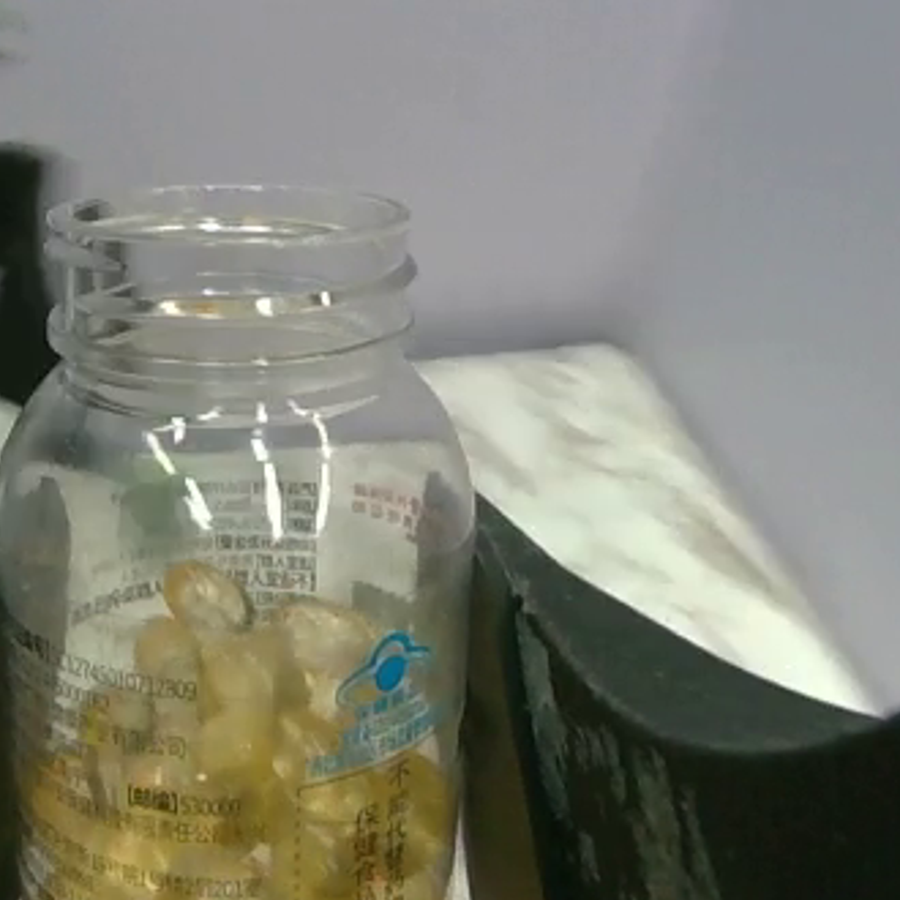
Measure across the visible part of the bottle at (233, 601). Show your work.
True span ≈ 4.6 cm
Edge pixels: (4, 601), (465, 601)
Apparent span = 465 - 4 = 461 px
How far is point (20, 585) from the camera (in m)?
0.104
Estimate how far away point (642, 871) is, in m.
0.063
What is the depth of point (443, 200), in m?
0.920
